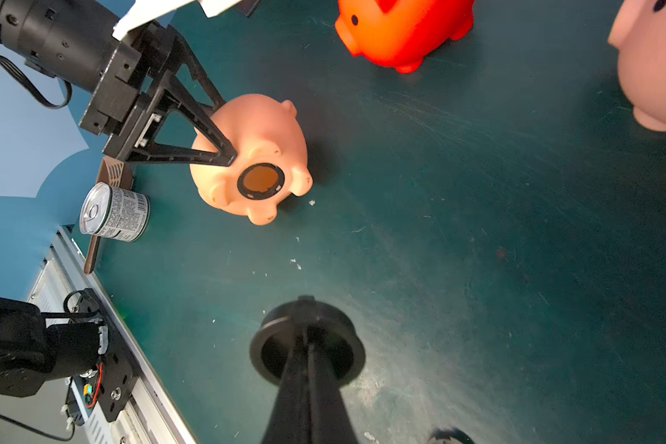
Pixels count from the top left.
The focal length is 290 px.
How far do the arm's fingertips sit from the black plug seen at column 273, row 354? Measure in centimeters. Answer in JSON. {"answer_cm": 1.1}
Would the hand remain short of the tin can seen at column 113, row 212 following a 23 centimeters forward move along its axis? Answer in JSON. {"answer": true}
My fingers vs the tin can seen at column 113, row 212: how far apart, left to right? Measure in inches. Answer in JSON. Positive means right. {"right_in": -10.7}
